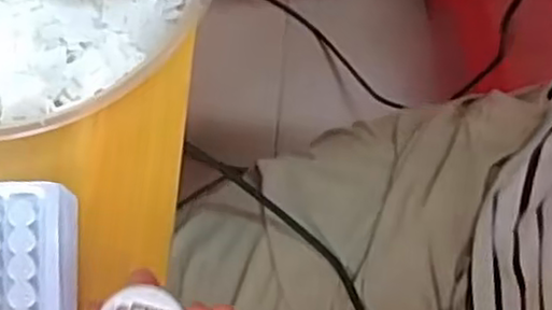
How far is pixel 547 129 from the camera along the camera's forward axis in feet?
1.398

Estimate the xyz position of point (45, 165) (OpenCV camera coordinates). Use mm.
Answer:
(-116, 5, 361)

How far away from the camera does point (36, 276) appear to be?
1.016ft

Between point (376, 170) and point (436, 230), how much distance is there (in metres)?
0.053

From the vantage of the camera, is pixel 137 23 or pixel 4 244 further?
pixel 137 23

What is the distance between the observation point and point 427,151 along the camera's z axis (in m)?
0.450

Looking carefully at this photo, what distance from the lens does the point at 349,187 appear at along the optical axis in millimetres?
477

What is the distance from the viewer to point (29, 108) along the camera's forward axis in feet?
1.106

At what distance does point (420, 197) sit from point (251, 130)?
0.445 metres

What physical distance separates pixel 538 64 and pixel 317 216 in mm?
492

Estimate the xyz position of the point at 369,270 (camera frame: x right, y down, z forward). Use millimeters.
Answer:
(55, 69, 463)

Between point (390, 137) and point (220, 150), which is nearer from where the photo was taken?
point (390, 137)

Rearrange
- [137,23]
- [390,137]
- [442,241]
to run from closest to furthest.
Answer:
1. [137,23]
2. [442,241]
3. [390,137]

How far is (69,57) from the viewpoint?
34.6 centimetres

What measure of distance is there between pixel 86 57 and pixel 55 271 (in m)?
0.104

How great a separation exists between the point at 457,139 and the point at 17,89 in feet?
0.814

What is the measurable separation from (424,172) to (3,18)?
0.253 m

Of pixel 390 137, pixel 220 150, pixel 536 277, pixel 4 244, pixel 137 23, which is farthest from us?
pixel 220 150

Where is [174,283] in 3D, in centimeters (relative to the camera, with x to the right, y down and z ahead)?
(-6.8, 8.5, 49.1)

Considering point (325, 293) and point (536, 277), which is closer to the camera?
point (536, 277)

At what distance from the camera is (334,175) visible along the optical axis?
485 millimetres

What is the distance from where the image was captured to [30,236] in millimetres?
312

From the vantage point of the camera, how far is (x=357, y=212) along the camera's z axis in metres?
0.470
